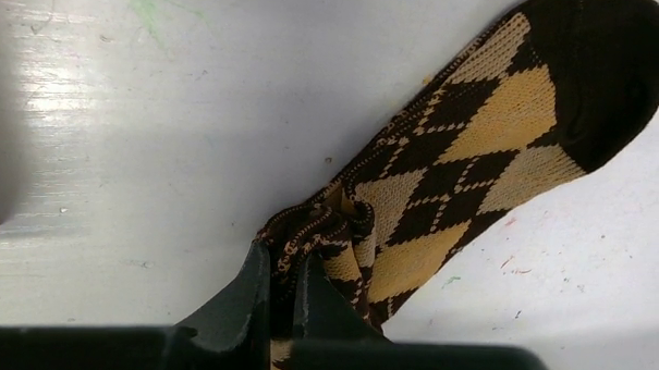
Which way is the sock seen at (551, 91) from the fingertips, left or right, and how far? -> Right by 93 mm
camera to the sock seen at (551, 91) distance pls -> Approximately 152 mm
